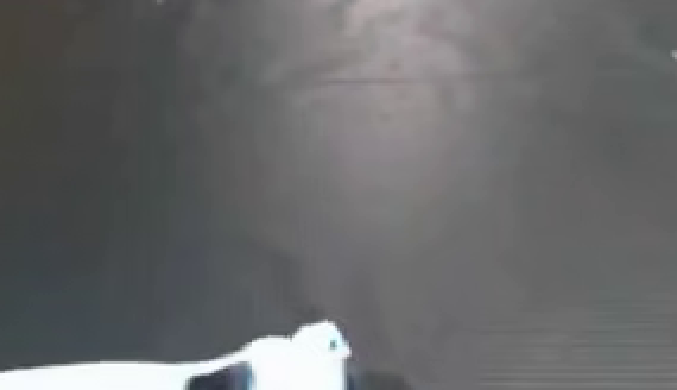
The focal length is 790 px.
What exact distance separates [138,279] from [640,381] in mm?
164

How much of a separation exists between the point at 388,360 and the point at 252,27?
0.247 m

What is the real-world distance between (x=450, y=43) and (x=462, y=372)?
22.2 cm

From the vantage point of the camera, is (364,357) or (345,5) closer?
(364,357)

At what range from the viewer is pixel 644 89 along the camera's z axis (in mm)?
381

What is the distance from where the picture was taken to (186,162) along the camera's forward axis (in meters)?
0.328

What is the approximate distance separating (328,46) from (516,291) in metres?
0.194

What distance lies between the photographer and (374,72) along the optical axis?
394 millimetres

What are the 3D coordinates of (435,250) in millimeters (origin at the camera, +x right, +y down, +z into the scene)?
(34, 20, 286)

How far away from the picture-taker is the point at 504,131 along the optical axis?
0.350 meters

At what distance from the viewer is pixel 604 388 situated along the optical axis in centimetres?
23.7

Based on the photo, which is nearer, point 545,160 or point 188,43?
point 545,160

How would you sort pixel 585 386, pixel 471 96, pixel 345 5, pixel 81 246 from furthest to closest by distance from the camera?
1. pixel 345 5
2. pixel 471 96
3. pixel 81 246
4. pixel 585 386

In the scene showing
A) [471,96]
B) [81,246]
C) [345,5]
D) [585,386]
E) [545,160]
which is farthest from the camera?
[345,5]

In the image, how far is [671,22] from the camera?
17.26 inches

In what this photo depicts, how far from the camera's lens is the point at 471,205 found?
30.7cm

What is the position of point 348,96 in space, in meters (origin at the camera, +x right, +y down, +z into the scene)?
(0.004, -0.047, 0.374)

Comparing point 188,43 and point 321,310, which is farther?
point 188,43

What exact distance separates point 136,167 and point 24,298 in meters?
0.083

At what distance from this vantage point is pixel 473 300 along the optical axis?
0.872 ft

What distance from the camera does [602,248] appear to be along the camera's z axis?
0.289 meters

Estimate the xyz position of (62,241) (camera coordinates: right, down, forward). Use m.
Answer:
(-0.104, 0.017, 0.285)

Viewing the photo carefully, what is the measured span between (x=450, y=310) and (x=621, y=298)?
5.7 centimetres
